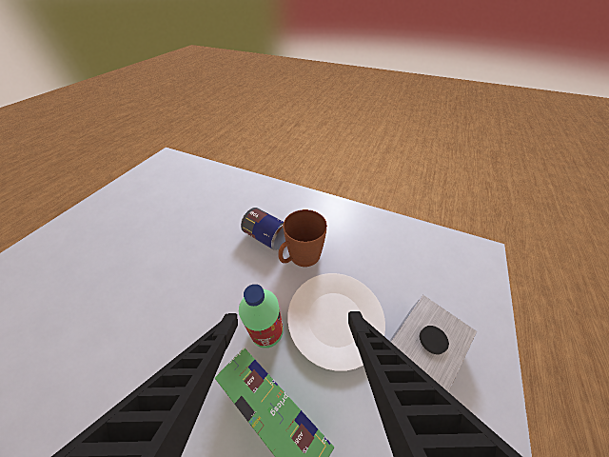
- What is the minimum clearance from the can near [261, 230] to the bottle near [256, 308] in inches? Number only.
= 6.0
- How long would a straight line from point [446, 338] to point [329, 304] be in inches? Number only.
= 8.6
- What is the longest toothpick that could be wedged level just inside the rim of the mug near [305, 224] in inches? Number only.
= 3.7
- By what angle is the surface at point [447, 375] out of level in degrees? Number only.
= 0
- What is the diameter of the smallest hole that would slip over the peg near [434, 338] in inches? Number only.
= 1.8
